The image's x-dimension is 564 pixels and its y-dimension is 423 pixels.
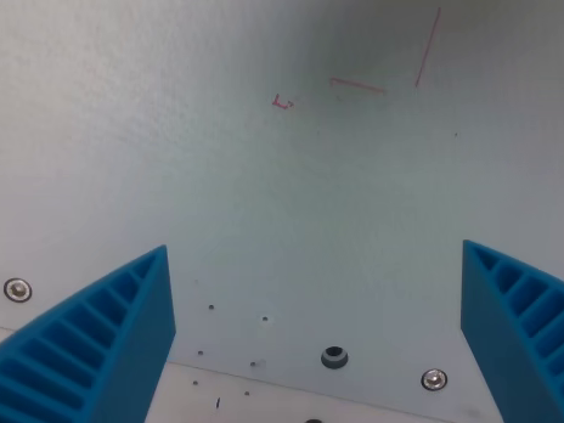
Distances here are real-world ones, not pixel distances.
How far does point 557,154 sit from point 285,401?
0.625 feet

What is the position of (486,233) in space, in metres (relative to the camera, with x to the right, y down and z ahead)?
(0.099, 0.011, 0.353)

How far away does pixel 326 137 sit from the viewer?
334 mm

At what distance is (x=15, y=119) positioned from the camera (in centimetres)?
33.4

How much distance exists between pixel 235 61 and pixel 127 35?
4.7 cm

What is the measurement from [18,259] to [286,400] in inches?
6.13

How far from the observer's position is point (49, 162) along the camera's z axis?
1.122ft

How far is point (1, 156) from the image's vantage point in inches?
13.42

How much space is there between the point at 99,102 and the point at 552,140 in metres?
0.205

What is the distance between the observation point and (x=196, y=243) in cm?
35.9

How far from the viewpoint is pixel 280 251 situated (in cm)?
36.0

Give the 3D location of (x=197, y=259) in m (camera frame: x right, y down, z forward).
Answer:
(-0.041, 0.024, 0.363)

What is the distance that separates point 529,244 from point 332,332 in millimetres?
108

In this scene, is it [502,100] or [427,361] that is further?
[427,361]

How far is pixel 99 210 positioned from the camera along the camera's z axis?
0.352 meters

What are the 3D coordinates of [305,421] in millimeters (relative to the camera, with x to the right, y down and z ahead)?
(13, 115, 404)

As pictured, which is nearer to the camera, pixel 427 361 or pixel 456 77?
pixel 456 77

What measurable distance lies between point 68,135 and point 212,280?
9.7 centimetres

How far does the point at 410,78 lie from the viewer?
1.053ft

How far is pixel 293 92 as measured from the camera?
0.325 metres
